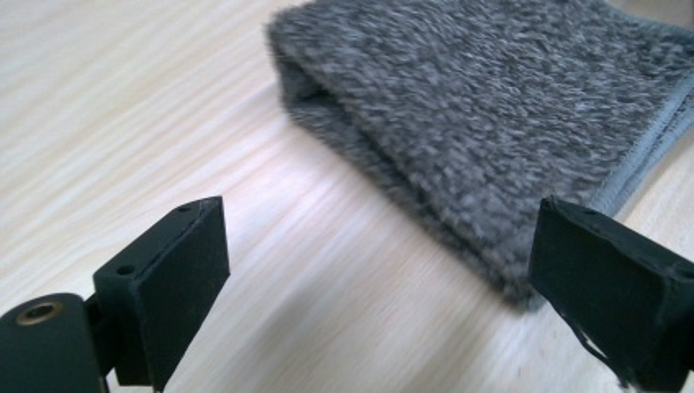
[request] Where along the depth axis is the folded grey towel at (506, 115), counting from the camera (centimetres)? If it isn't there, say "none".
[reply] 14.4 centimeters.
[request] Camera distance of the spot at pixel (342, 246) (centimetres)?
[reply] 13.1 centimeters.
